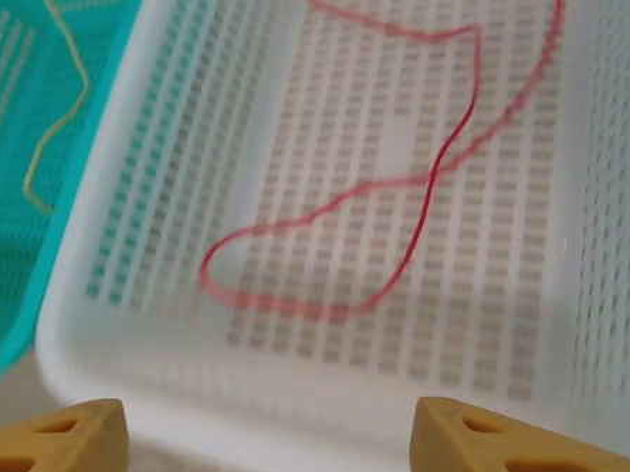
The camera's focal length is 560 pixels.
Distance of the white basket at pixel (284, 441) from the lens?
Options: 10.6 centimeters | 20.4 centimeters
20.4 centimeters
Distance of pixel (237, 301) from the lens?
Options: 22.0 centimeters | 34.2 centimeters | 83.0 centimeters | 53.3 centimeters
34.2 centimeters
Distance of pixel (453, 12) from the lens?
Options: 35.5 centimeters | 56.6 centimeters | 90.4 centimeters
35.5 centimeters
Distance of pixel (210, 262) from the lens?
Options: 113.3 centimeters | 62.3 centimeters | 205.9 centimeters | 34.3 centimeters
34.3 centimeters
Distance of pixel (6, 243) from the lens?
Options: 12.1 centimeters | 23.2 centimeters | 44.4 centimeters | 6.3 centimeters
44.4 centimeters
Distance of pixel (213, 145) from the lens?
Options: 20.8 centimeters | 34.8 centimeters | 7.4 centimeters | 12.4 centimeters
34.8 centimeters
